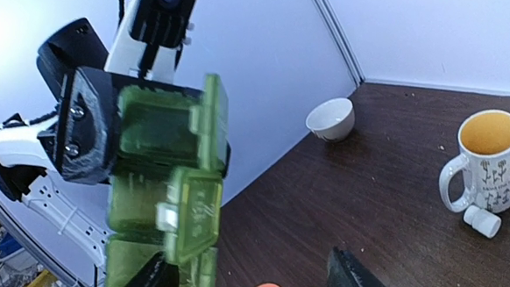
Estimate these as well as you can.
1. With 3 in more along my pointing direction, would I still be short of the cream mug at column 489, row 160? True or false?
true
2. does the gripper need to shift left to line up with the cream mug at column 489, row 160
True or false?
false
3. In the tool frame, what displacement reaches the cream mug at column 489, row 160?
right by 10.8 in, then down by 2.8 in, then forward by 6.0 in
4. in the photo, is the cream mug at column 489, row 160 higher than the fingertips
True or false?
true
